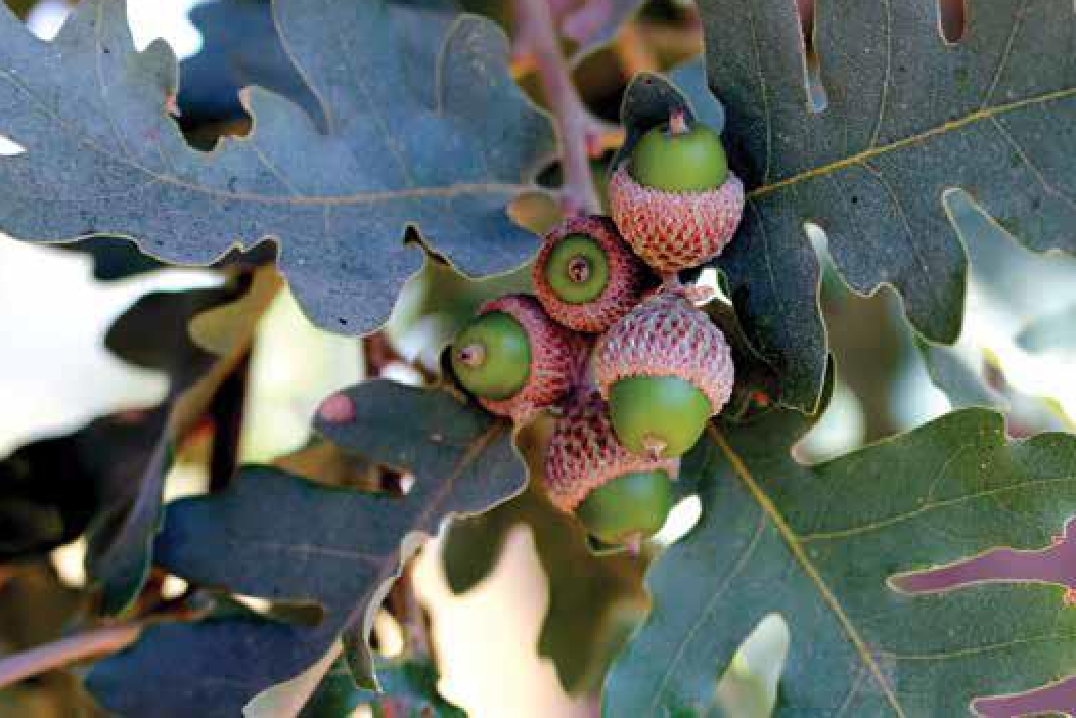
In this image, which is closer: the acorn cluster at (618, 336) or the stem at (547, 60)? Reply in plain English. Answer: Between the acorn cluster at (618, 336) and the stem at (547, 60), the one more in the foreground is the acorn cluster.
What distance separates pixel (647, 252) from the camera? Reply in plain English. Answer: Pixel (647, 252) has a depth from the camera of 27.2 centimeters.
I'd like the distance from the camera to pixel (1011, 48). Reply in plain English. Answer: The photo places pixel (1011, 48) at a depth of 26.0 centimeters.
From the stem at (547, 60), how far is the acorn cluster at (618, 336)? Reply in plain English. Answer: Measured point to point, the stem at (547, 60) and the acorn cluster at (618, 336) are 6.7 centimeters apart.
Camera-to-pixel (107, 512) range? Reply in plain English. Answer: In this image, the depth of pixel (107, 512) is roughly 32.1 centimeters.
